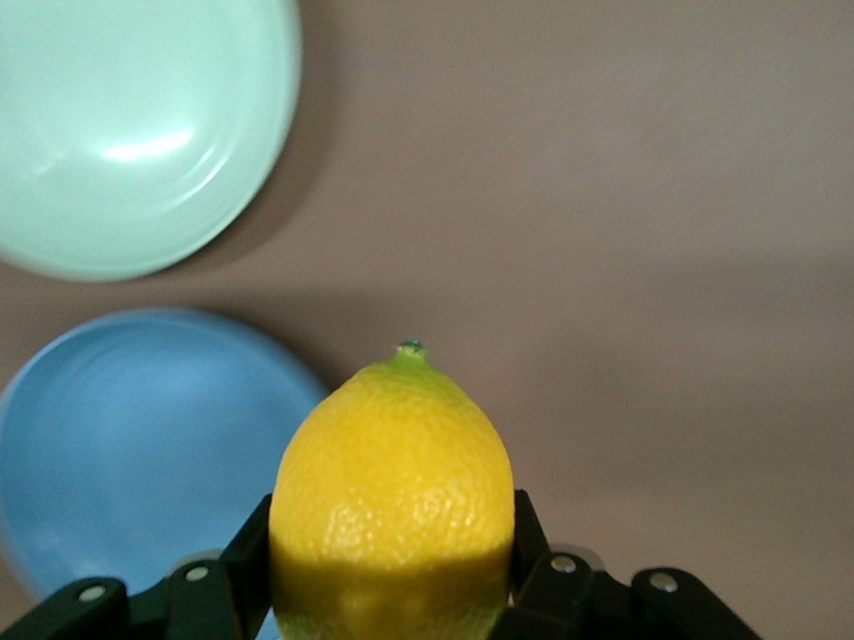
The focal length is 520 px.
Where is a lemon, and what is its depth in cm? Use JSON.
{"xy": [392, 506], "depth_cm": 10.8}
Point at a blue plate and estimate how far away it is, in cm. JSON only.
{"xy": [150, 423], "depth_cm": 28.2}
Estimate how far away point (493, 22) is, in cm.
24.1
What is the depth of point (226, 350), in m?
0.269
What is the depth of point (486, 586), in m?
0.113
